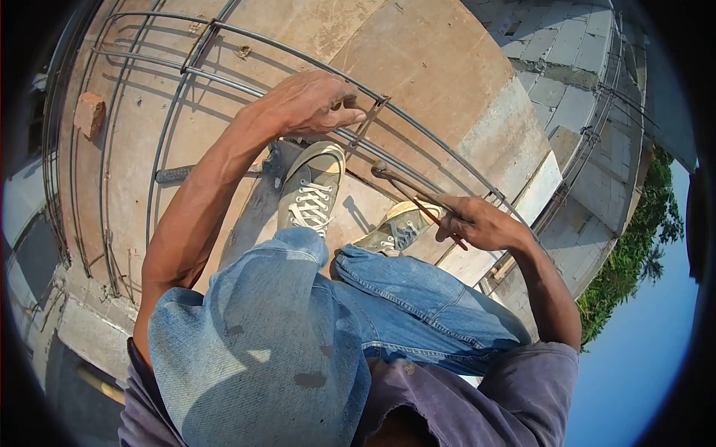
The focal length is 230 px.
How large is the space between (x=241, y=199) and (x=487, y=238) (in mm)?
440

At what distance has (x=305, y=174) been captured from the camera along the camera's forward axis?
383 mm

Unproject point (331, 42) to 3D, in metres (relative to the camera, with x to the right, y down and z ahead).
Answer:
(-0.040, -0.303, 0.289)

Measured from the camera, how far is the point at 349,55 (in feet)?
1.012

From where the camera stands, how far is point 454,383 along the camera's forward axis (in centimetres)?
20.0

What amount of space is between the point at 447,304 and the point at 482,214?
0.588 ft

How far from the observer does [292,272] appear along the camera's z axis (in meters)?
0.155

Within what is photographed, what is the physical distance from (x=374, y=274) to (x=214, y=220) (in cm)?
30.9

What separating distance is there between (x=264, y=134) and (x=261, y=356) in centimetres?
19.7

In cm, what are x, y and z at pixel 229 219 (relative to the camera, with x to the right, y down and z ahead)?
(-27.2, -1.3, 44.4)

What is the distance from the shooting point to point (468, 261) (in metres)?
0.701

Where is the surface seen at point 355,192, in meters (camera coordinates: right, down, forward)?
(0.001, -0.069, 0.472)

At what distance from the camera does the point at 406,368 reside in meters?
0.231

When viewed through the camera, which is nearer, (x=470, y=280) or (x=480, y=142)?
(x=480, y=142)

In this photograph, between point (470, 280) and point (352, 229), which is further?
point (470, 280)

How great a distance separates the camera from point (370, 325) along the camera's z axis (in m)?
0.354

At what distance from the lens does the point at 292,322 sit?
0.106 metres

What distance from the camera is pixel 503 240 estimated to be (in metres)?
0.250

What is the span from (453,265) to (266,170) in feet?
2.041

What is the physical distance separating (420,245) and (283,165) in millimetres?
404
